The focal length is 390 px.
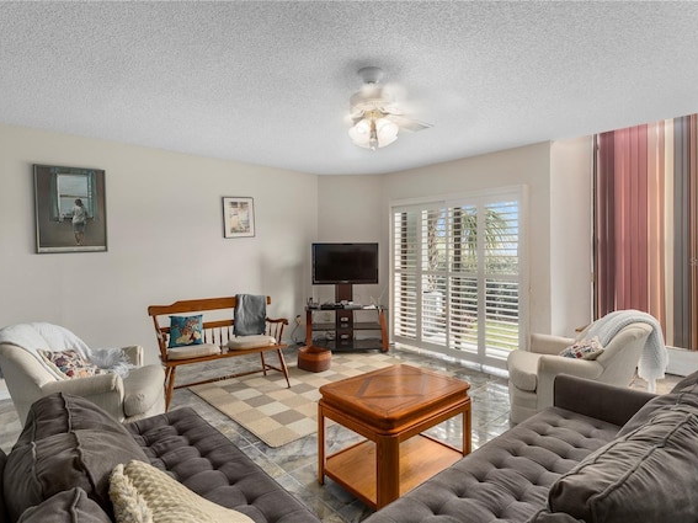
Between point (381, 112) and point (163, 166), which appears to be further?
point (163, 166)

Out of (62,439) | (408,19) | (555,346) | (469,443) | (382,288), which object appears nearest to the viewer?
(62,439)

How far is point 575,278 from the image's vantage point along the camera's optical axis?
13.7 feet

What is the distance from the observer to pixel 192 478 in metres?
1.47

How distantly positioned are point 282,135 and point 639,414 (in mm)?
3325

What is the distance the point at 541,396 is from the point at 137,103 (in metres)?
3.59

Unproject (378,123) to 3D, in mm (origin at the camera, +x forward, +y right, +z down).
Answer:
(2537, 191, -899)

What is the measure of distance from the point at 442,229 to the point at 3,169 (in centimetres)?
443

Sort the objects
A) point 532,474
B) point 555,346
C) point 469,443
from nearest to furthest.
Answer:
point 532,474, point 469,443, point 555,346

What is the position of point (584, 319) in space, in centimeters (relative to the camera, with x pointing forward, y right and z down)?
(429, 256, 63)

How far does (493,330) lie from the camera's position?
4.26 meters

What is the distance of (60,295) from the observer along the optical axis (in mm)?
3620

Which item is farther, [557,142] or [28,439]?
[557,142]

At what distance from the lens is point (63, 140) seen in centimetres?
361

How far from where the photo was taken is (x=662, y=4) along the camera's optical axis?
1.77 metres

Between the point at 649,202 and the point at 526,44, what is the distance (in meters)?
2.83

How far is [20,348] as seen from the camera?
228 cm

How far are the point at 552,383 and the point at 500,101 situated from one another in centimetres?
202

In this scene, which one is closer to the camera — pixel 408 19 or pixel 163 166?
pixel 408 19

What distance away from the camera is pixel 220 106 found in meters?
2.93

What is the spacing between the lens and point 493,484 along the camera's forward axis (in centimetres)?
150

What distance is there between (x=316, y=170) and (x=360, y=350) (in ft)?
8.16

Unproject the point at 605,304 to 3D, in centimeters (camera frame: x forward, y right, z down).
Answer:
(422, 274, 46)
